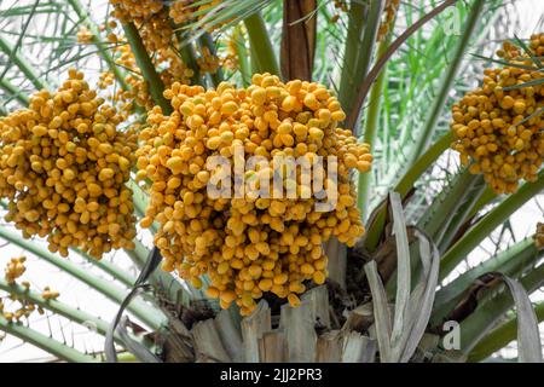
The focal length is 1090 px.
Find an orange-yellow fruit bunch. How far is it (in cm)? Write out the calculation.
Location: (248, 219)
Opposite edges: (250, 311), (253, 76)
Size in the image = sqrt((253 - 250)**2 + (311 - 76)**2) = 235 px
Actual size ~ 45.0 cm
Depth = focal length * actual size / size in the image = 1090 * 45.0 / 235 = 208.7 cm
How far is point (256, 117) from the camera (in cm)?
205.7
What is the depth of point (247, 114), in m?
2.079
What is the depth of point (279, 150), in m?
2.028
